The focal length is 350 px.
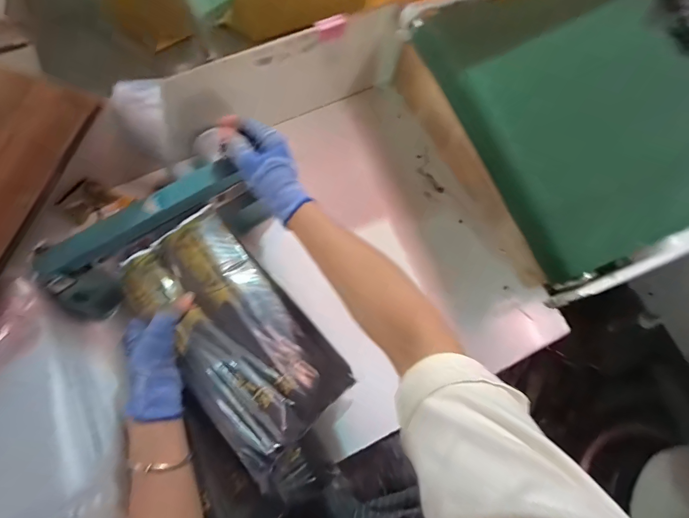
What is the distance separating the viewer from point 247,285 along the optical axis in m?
0.41

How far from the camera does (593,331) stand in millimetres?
943

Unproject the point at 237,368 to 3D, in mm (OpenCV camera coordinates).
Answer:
(-115, 117, 376)

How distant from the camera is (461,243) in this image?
1.781 ft

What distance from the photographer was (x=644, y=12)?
1.618 ft

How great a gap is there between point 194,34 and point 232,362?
1.30 m

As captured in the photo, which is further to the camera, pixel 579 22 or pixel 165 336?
pixel 579 22

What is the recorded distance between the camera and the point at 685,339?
2.714ft

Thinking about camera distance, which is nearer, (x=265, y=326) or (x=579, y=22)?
(x=265, y=326)

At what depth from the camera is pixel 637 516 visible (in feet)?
2.31

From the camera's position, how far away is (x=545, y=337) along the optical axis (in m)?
0.50

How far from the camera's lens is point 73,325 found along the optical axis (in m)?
0.46

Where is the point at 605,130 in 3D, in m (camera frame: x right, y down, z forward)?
(0.400, -0.197, 0.541)

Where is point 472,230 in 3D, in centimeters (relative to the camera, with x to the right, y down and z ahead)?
(19.9, -4.4, 54.7)

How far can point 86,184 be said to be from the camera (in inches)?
19.55

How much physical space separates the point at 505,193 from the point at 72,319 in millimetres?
588

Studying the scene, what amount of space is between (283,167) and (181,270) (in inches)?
6.48

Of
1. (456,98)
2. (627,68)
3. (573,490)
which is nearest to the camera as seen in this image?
(573,490)

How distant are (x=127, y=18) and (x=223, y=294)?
4.404 feet

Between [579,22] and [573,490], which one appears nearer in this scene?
[573,490]

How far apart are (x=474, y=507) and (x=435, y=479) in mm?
27

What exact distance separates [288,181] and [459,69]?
0.27 metres

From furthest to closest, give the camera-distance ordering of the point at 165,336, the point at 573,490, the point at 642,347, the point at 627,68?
the point at 642,347 > the point at 627,68 > the point at 165,336 > the point at 573,490
